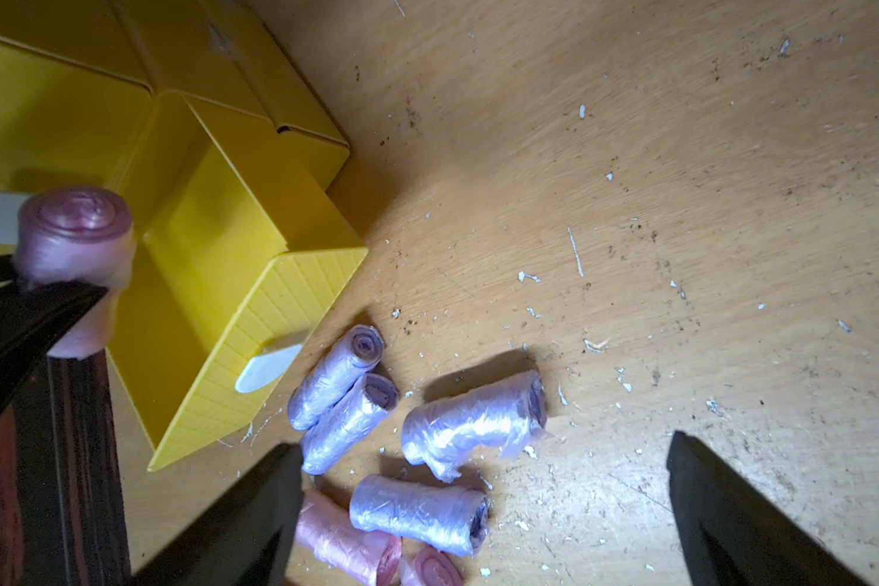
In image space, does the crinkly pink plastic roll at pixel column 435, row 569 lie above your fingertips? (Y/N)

N

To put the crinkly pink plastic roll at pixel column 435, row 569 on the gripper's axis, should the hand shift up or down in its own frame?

down

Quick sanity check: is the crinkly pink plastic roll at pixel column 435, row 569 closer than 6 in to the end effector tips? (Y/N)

N

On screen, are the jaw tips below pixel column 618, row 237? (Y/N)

Y

